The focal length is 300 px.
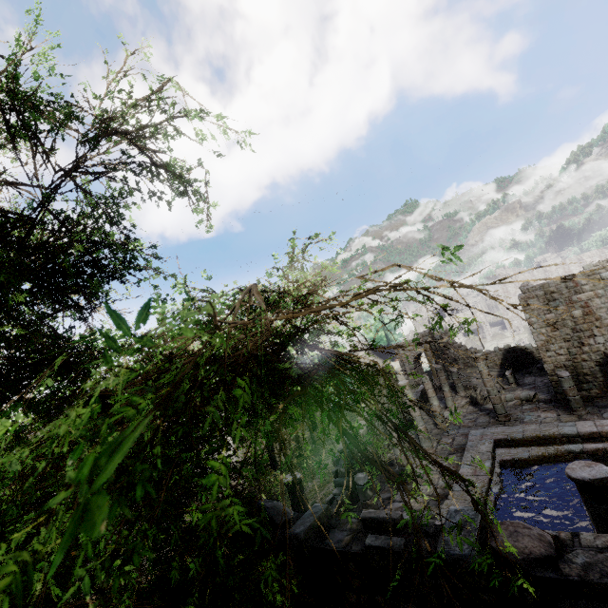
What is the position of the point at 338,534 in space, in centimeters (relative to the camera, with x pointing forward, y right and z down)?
(478, 54, 362)

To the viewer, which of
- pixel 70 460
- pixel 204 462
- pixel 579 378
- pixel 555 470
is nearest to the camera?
pixel 70 460

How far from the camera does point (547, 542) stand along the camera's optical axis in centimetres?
327

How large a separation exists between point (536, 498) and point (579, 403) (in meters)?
7.31

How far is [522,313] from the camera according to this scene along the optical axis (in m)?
59.9

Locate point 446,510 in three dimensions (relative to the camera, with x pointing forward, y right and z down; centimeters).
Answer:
(1107, 517, 752)

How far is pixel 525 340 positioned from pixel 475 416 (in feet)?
147

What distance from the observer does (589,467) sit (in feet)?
16.8

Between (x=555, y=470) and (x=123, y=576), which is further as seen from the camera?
(x=555, y=470)

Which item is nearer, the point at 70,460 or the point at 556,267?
the point at 70,460

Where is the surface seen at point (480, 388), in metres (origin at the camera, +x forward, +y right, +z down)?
(23.91, 13.86, 6.61)

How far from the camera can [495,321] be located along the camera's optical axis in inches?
2815

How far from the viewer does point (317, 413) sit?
109ft

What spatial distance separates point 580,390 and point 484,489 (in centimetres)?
1088

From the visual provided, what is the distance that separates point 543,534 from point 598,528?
9.61 ft

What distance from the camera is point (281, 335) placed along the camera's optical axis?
198 centimetres

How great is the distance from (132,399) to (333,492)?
16146mm

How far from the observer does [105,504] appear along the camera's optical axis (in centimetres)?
44

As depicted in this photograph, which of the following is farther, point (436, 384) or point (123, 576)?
point (436, 384)

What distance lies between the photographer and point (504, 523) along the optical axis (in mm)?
3596

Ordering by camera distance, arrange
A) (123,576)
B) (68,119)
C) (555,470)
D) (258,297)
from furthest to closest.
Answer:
(555,470) > (68,119) > (258,297) > (123,576)

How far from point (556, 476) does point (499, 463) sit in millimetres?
2403

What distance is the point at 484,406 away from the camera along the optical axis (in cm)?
2130
